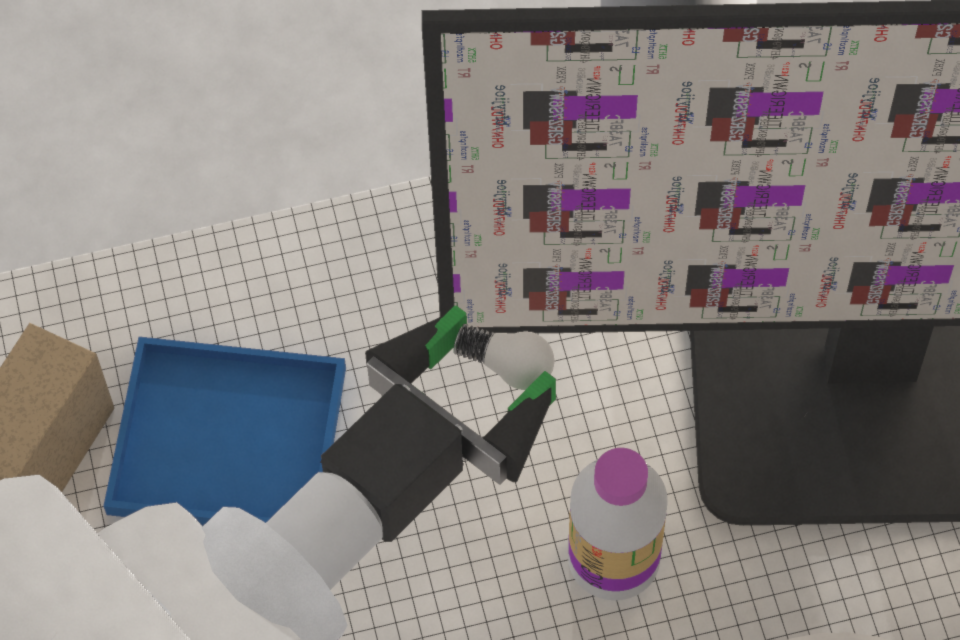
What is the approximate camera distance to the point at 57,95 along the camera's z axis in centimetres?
264.8

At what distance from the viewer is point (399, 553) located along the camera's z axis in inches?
60.98

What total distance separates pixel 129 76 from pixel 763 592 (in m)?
1.31

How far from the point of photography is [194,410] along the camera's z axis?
1591 millimetres

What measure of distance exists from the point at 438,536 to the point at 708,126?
373mm

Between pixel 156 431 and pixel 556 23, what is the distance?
48.9cm

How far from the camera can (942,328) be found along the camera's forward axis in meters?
1.60

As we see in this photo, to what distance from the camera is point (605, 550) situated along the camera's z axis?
4.810 feet

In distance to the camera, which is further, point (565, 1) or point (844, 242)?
point (565, 1)

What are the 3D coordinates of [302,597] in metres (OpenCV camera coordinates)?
(-0.081, 0.127, 1.175)

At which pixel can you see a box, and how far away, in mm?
(49, 406), 1511 mm

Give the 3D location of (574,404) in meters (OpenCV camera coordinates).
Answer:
(0.059, 0.052, 1.593)

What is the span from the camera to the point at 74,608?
3.588ft

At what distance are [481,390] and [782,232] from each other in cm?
27.7

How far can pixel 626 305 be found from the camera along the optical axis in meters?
1.47

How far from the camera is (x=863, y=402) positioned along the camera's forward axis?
5.181 feet

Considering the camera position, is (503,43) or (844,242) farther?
(844,242)

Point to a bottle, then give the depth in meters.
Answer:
(616, 525), 1.448 meters

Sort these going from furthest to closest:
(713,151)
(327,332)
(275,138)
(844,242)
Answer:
(275,138) > (327,332) > (844,242) > (713,151)
